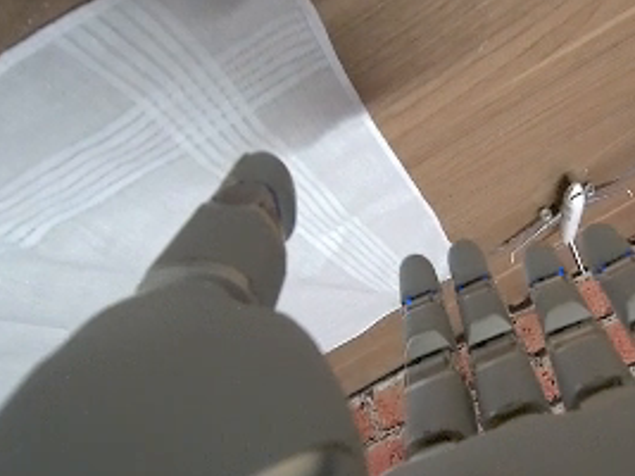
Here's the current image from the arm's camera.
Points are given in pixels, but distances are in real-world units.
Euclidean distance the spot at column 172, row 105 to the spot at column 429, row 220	20.5cm
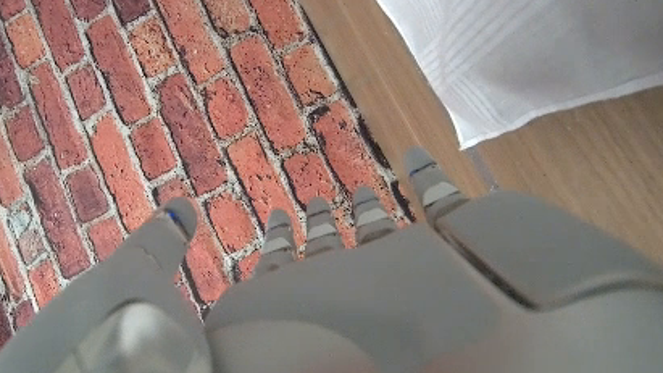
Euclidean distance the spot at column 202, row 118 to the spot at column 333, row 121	20.9cm
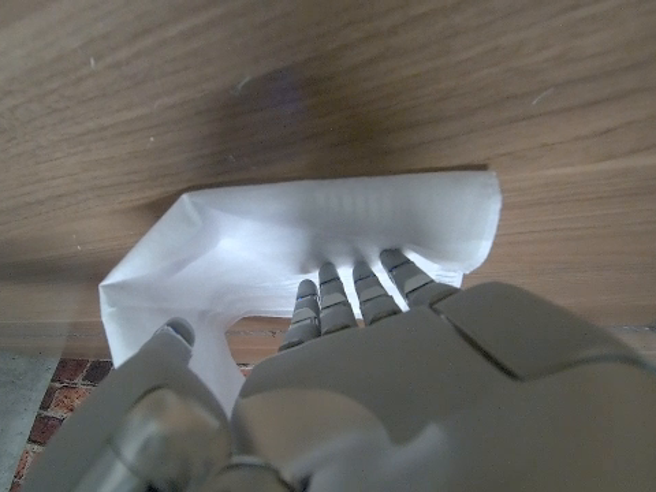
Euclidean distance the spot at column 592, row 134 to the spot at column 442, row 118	5.5cm
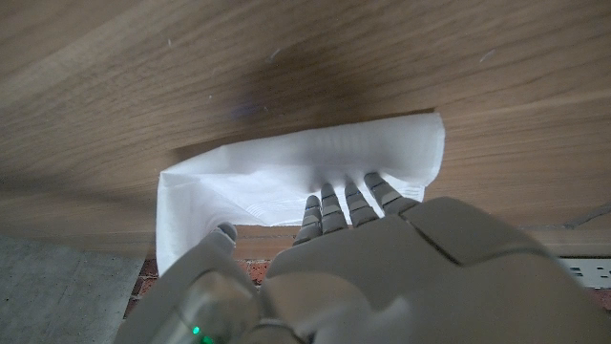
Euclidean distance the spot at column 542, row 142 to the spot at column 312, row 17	17.3cm
